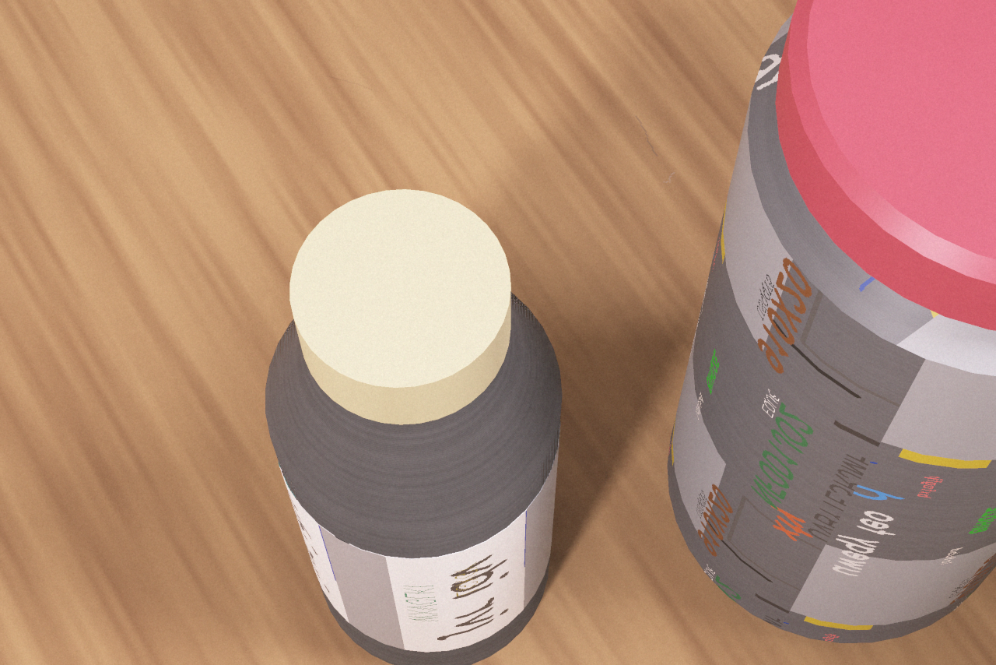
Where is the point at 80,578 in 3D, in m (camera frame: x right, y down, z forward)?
(-0.083, 0.049, 0.341)

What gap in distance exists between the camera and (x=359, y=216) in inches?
9.37

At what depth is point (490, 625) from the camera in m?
0.314

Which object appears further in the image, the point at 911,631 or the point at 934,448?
the point at 911,631

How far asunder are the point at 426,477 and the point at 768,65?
75 millimetres

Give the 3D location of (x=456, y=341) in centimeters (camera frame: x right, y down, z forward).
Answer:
(-0.6, 0.1, 23.0)

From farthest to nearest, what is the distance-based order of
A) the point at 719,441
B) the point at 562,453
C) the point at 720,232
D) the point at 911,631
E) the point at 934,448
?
1. the point at 562,453
2. the point at 911,631
3. the point at 719,441
4. the point at 720,232
5. the point at 934,448

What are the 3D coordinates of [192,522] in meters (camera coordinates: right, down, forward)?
(-0.061, 0.038, 0.346)

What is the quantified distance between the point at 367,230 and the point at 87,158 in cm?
16.4

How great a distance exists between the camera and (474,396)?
0.786ft

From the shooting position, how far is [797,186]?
0.218m

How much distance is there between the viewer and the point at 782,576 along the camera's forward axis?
306 mm

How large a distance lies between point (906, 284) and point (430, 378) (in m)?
0.063

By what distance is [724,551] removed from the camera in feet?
1.040

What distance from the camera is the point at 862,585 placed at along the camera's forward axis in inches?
11.64

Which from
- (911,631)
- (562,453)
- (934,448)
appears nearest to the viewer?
(934,448)

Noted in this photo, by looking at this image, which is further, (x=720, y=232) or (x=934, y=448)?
(x=720, y=232)

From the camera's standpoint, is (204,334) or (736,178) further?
(204,334)

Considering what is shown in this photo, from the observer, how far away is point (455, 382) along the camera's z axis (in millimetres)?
231

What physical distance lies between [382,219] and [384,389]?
25mm

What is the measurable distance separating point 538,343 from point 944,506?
6.5 centimetres

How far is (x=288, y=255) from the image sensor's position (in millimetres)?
371

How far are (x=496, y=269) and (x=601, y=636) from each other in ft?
0.405
